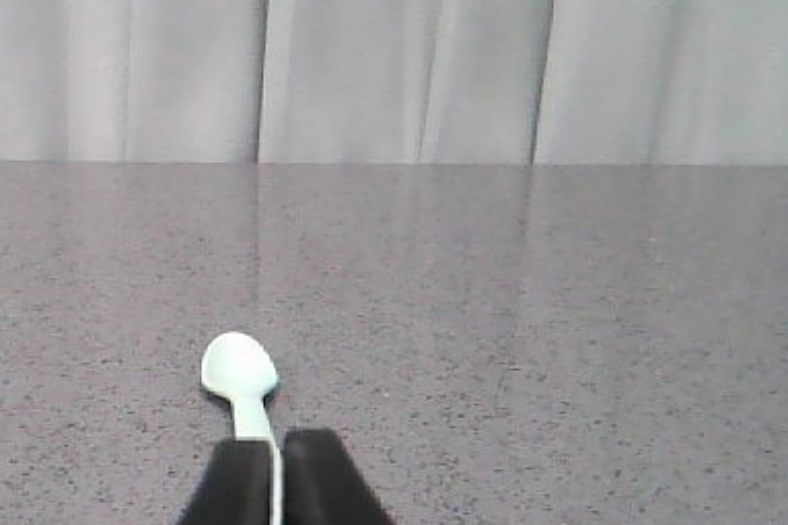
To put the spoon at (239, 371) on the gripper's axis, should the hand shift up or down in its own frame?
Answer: Move the gripper down.
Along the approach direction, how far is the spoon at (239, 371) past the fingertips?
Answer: 10.9 inches in the pointing direction.
